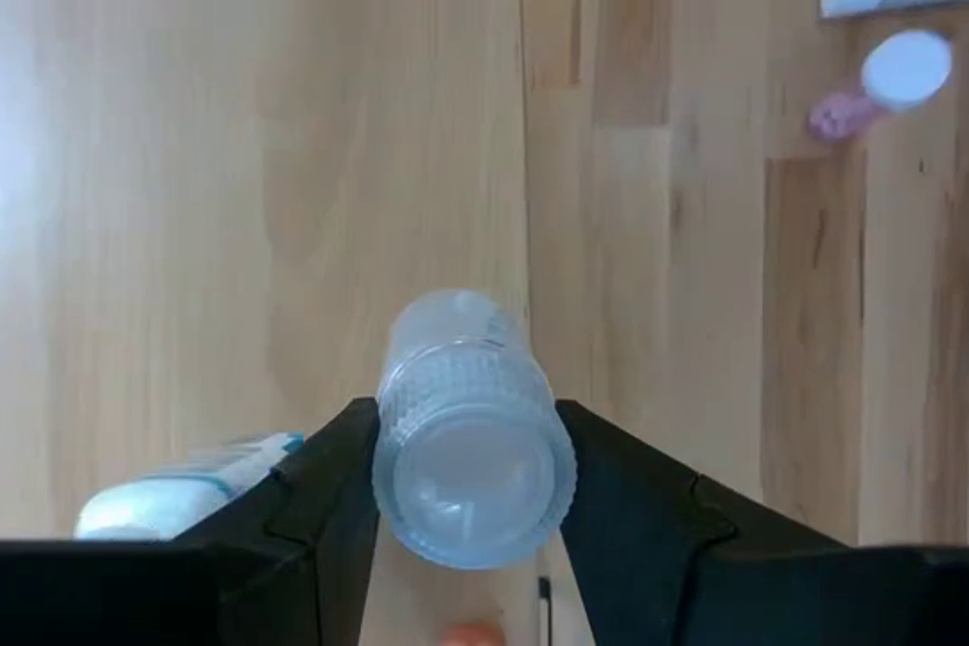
Input: Suppose the photo is turned upside down. Does the labelled bottle at (476,467) end up nearer the top than the small pink bottle at (907,69)? Format: JSON
Output: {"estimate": "yes"}
Input: Suppose the small pink bottle at (907,69) and the labelled bottle at (476,467) swapped spots. In the image, which side of the small pink bottle at (907,69) would the labelled bottle at (476,467) then be on: right or left? Format: JSON
Output: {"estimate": "right"}
Input: Were the labelled bottle at (476,467) and the small pink bottle at (907,69) swapped, would the camera then see the labelled bottle at (476,467) to the right or left of the small pink bottle at (907,69)? Format: JSON
Output: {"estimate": "right"}
Input: Moving at the same steady speed straight from the camera, which could the gripper reach first, the small pink bottle at (907,69) or the labelled bottle at (476,467)? Format: JSON
Output: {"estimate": "the labelled bottle"}
